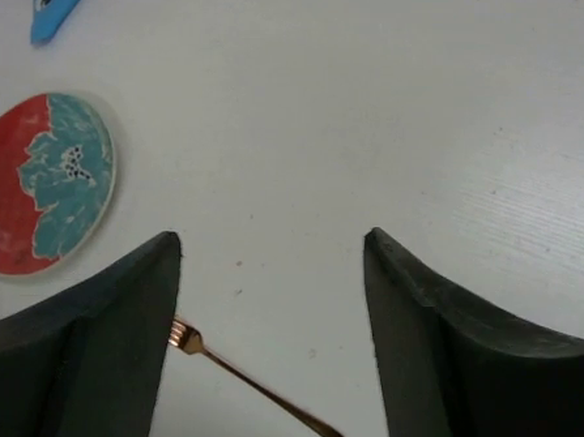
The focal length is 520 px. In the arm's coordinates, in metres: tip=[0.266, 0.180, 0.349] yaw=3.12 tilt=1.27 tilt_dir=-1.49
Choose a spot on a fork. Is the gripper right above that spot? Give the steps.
Fork: pixel (256, 385)
Going straight down, the gripper lands at: (400, 329)
Gap right in the image ≈ -0.129 m
Gap up in the image ≈ -0.044 m
Image right, in the arm's axes = (cos(yaw), sin(yaw)) = (cos(3.12), sin(3.12)) = (-1.000, 0.022)
Image up, in the arm's axes = (-sin(yaw), cos(yaw)) = (-0.022, -1.000)
Move = gap right × image right + gap up × image up = -0.129 × (-1.000, 0.022) + (-0.044) × (-0.022, -1.000) = (0.130, 0.041) m
New position = tip + move = (0.266, 0.180) + (0.130, 0.041) = (0.396, 0.221) m
Length of the move = √(0.130² + 0.041²) = 0.136 m
Lined up (within 0.02 m)? 0.136 ≥ 0.02, so no
